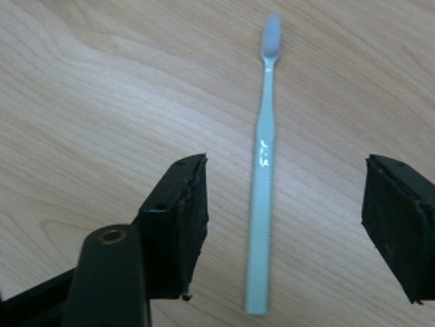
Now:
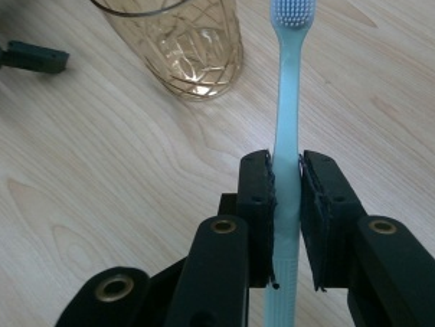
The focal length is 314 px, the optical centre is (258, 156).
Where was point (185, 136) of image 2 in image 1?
[64, 22]
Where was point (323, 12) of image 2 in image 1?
out of view
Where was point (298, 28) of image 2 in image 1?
moved
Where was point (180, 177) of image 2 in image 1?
[65, 66]
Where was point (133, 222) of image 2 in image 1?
[12, 120]
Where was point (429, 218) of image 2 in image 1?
[328, 73]
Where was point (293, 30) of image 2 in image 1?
moved
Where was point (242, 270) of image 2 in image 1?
on the gripper
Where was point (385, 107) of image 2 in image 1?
out of view
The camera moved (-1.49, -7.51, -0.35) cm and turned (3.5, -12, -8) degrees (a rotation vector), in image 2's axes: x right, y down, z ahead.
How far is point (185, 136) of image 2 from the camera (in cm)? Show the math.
Same point in image 1: (64, 22)
Lens distortion: small
Corrected for the turn = (64, 22) rotated by (-3.5, 12, 8) degrees = (165, 37)
Disparity in y = 37 − 136 = -99 px
Pixels from centre = 37 − 156 = -119 px
Depth = (focal length × move down − pixels from centre × move ahead) ÷ disparity = (314 × (-7.51) − (-119) × (-0.35)) ÷ (-99) = (-2358.14 − 41.65) ÷ (-99) = -2399.79 ÷ (-99) = 24.2 cm
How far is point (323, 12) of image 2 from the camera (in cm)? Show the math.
Same point in image 1: out of view, so can't triangulate
Depth ≈ 25.8 cm
